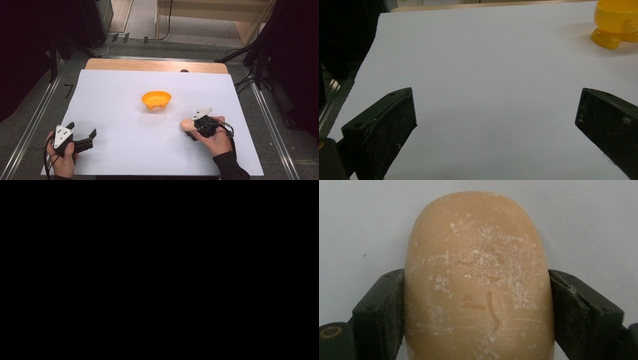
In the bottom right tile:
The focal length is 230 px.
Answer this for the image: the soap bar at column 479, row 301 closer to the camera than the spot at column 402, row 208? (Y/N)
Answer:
Y.
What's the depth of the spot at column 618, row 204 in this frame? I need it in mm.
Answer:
About 138 mm from the camera.
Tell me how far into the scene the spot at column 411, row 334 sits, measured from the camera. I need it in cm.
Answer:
7.5 cm.
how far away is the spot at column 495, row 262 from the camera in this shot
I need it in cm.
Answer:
Estimated at 7.5 cm.
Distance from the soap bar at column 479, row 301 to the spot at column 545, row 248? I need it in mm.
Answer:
I'd say 69 mm.
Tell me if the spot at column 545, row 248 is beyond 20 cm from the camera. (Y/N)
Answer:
N.
